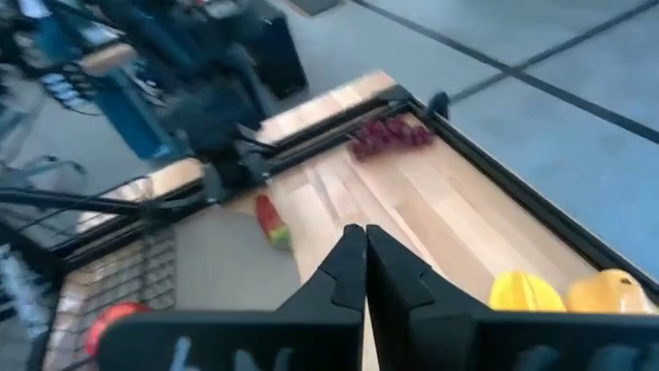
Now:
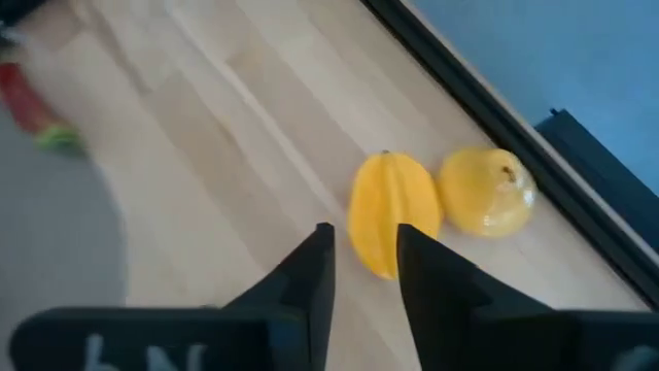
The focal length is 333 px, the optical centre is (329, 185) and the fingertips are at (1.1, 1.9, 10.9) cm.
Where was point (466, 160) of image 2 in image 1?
[589, 281]
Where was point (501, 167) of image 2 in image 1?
[620, 279]
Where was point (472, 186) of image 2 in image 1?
[597, 299]
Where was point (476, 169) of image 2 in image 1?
[599, 285]
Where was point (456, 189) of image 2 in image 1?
[583, 304]
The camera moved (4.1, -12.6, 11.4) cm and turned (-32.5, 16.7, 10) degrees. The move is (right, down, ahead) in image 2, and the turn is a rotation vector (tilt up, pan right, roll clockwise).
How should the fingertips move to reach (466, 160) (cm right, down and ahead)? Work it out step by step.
Match in image 1: (589, 281)
Lens distortion: small
Corrected for the turn = (589, 281) rotated by (32.5, -16.7, -10) degrees = (459, 53)
Disparity in y = 53 - 160 = -107 px
Pixels from centre = 53 - 185 = -132 px
Depth = (focal length * move down - pixels from centre * move ahead) / disparity = (333 * (-12.6) - (-132) * 11.4) / (-107) = (-4195.8 - (-1504.8)) / (-107) = -2691 / (-107) = 25.1 cm
Right of the camera = (x - centre x) * depth / focal length = (466 - 329) * 25.1 / 333 = 10.3 cm
Down from the camera = (y - centre y) * depth / focal length = (160 - 185) * 25.1 / 333 = -1.9 cm
Offset = (right, down, depth) - fingertips = (10.3, -1.9, 25.1) - (1.1, 1.9, 10.9) = (9.2, -3.8, 14.2) cm
Would closing now pinch that exact spot? no
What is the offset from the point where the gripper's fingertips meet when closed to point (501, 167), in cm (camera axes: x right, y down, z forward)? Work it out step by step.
Match in image 1: (620, 279)
Lens distortion: small
Corrected for the turn = (620, 279) rotated by (32.5, -16.7, -10) degrees = (482, 47)
Disparity in y = 47 - 167 = -120 px
Pixels from centre = 47 - 185 = -138 px
Depth = (focal length * move down - pixels from centre * move ahead) / disparity = (333 * (-12.6) - (-138) * 11.4) / (-120) = (-4195.8 - (-1573.2)) / (-120) = -2622.6 / (-120) = 21.9 cm
Right of the camera = (x - centre x) * depth / focal length = (501 - 329) * 21.9 / 333 = 11.3 cm
Down from the camera = (y - centre y) * depth / focal length = (167 - 185) * 21.9 / 333 = -1.2 cm
Offset = (right, down, depth) - fingertips = (11.3, -1.2, 21.9) - (1.1, 1.9, 10.9) = (10.2, -3.1, 11.0) cm
Would closing now pinch that exact spot? no
